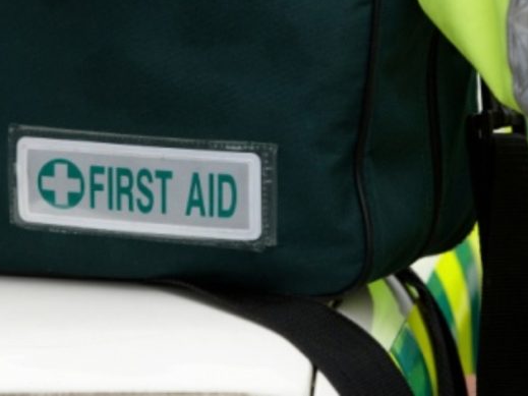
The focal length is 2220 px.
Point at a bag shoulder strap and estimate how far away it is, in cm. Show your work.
Position in the image: (509, 262)
Edges: (487, 93), (519, 395)
Size in the image = √((519 - 487)² + (395 - 93)²) = 304 px
Physical size ≈ 19.3 cm
Distance from the camera = focal length · physical size / size in the image = 2220 · 19.3 / 304 = 140.9 cm
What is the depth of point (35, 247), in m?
1.40
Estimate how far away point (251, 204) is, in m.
1.35
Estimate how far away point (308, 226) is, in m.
1.36
